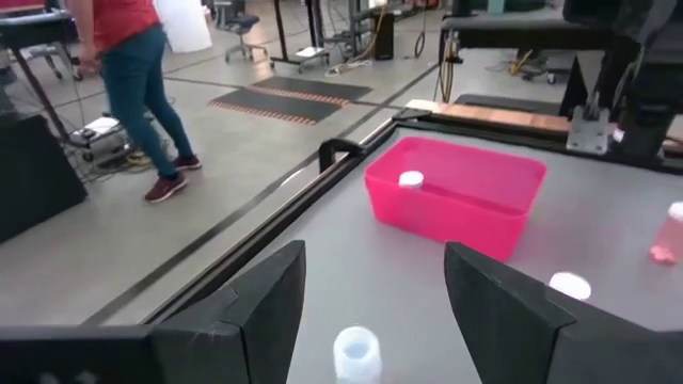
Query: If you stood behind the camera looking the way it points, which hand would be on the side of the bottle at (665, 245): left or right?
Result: right
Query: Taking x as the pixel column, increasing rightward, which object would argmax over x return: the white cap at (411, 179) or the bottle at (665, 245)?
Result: the bottle
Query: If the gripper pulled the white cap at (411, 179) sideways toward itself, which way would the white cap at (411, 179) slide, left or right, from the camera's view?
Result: left
